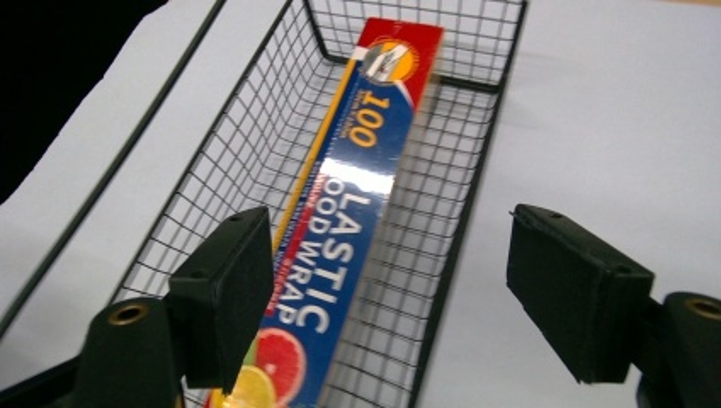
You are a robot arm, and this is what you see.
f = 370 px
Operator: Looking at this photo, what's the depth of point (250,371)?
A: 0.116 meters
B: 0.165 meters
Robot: B
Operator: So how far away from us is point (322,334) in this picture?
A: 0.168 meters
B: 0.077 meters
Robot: A
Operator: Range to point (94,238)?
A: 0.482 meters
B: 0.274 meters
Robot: B
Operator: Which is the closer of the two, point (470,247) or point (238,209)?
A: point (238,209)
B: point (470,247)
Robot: B
